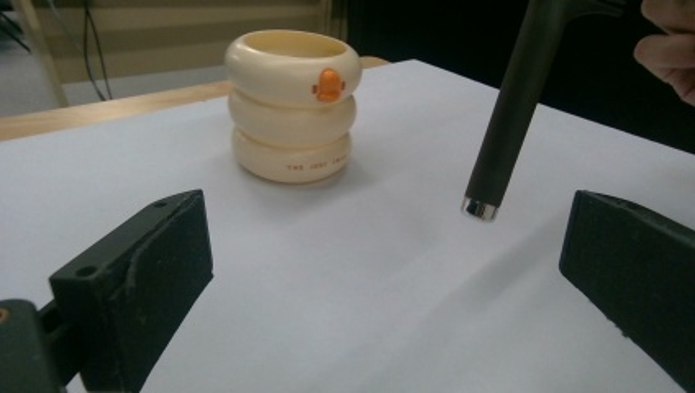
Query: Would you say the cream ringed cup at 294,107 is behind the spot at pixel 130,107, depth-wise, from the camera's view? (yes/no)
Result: no
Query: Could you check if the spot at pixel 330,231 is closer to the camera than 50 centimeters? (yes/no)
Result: yes
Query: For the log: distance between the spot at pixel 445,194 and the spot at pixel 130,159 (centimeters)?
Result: 26.7 centimeters
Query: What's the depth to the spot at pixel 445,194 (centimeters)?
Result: 30.5 centimeters
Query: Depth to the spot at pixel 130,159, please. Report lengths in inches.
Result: 11.6 inches
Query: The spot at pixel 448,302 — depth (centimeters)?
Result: 21.2 centimeters
